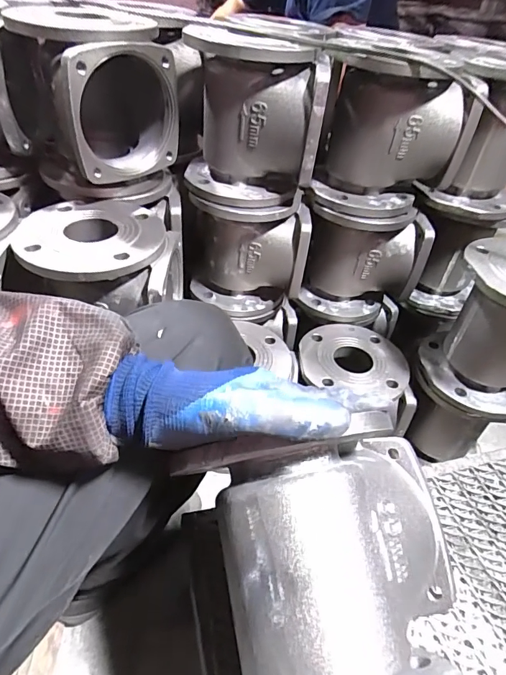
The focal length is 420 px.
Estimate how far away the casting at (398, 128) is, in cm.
60.9
